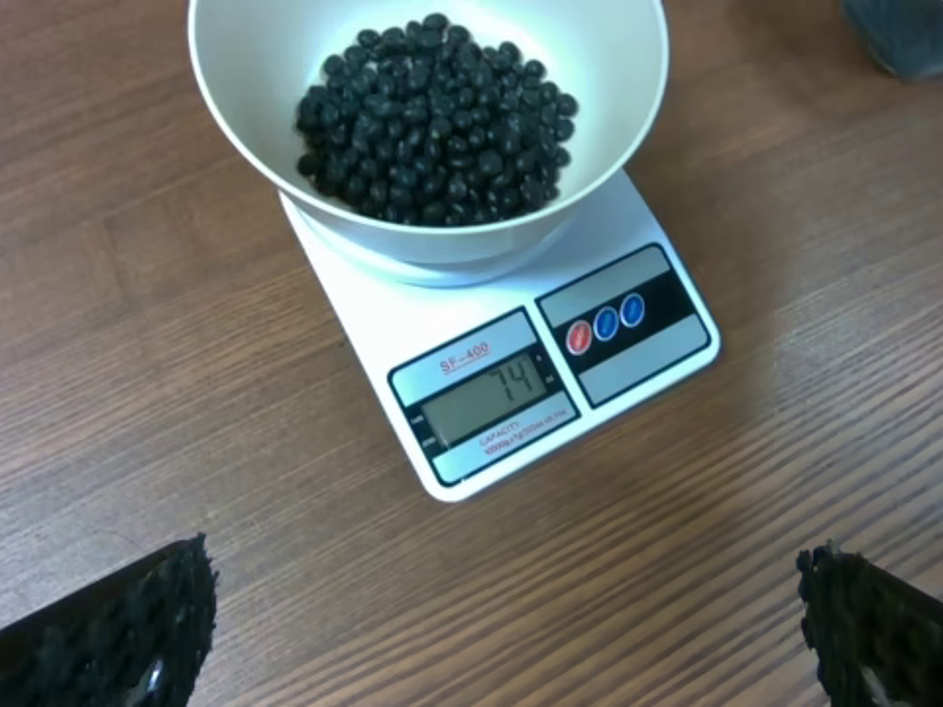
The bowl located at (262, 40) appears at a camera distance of 25.0cm.
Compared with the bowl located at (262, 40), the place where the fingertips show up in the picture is lower.
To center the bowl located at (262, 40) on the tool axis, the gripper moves 10.4cm left and 7.4cm up.
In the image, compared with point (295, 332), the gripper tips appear lower.
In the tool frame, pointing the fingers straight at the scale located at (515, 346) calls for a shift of 0.4cm left and 4.8cm down.
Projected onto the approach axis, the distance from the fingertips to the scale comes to 18.3cm.
